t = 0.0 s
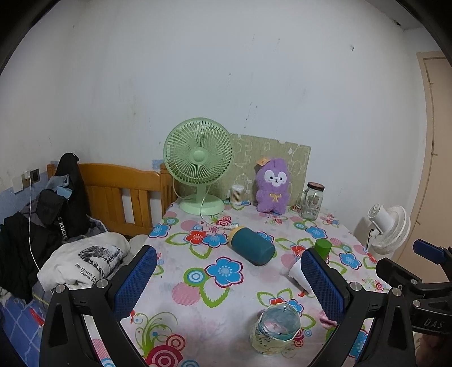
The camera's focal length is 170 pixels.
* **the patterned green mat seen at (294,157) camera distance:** 71cm
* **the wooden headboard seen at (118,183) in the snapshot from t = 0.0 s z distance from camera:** 71cm
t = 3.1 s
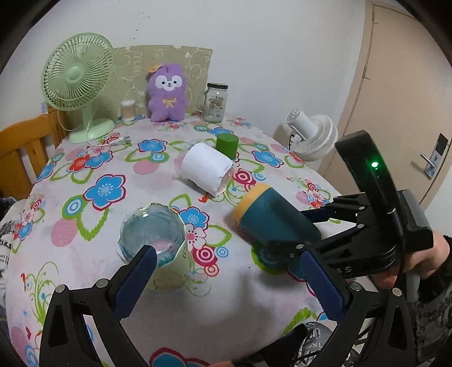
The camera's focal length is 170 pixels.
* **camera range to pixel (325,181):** 40cm
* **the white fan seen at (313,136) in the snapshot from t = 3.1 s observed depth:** 76cm
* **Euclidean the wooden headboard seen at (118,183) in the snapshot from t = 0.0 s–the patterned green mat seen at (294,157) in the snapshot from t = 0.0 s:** 81cm
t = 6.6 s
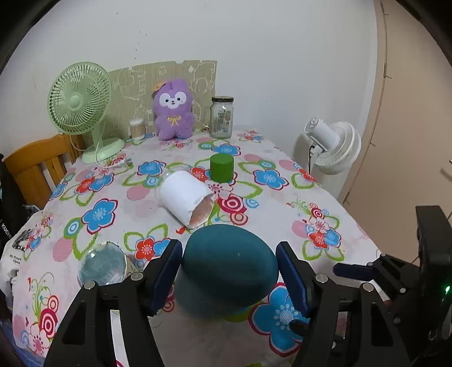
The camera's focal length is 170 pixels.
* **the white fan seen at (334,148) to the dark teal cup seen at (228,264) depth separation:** 56cm
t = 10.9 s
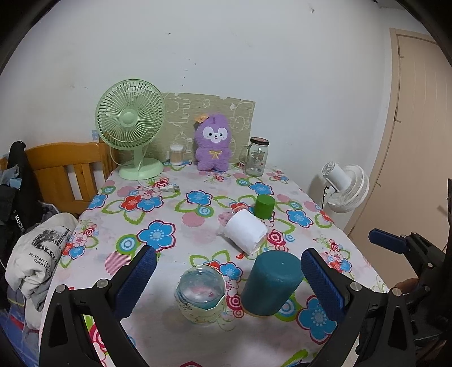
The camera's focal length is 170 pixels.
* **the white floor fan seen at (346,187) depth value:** 75cm
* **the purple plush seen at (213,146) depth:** 61cm
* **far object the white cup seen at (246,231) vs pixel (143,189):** pixel (143,189)
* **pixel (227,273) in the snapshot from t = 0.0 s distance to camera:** 36cm
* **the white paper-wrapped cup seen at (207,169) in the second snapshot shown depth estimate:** 25cm
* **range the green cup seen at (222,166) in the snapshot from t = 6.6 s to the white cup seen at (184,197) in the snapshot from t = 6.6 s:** 13cm
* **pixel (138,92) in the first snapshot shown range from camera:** 60cm
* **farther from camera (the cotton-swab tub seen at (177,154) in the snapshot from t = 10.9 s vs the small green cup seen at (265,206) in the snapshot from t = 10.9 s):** the cotton-swab tub
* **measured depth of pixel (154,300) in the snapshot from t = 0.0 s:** 26cm
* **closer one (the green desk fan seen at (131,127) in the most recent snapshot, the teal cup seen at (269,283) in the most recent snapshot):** the teal cup
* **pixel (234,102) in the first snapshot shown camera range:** 63cm
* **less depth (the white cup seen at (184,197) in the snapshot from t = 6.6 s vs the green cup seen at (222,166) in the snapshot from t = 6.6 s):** the white cup
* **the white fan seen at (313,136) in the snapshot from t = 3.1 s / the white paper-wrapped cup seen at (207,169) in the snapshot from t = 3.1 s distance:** 74cm
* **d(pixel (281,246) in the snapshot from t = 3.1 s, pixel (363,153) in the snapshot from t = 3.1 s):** 12cm
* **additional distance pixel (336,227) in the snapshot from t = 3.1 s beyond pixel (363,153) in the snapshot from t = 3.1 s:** 19cm
